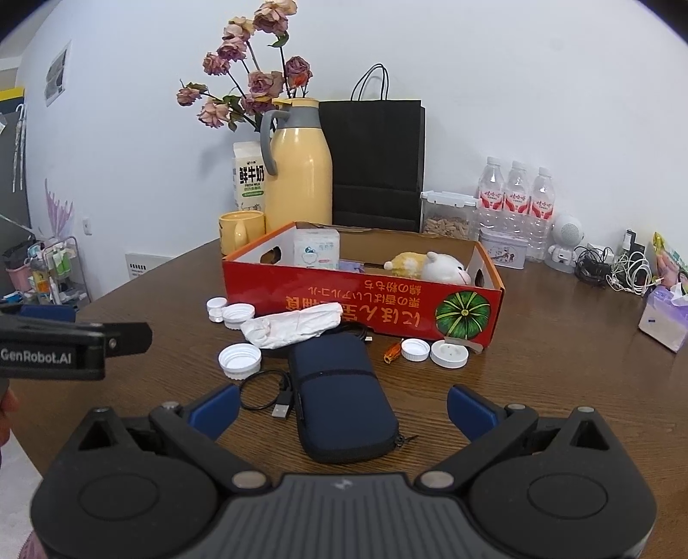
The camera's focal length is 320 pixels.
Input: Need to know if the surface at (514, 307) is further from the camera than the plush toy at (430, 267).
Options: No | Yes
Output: Yes
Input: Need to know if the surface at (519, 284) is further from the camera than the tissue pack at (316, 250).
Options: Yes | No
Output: Yes
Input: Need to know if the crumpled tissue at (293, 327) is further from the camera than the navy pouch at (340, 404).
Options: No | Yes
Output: Yes
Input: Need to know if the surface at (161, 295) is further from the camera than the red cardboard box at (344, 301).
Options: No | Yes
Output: Yes
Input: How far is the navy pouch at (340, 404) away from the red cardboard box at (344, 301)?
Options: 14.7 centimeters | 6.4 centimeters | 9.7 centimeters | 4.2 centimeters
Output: 14.7 centimeters
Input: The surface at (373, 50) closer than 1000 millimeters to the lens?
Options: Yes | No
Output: Yes
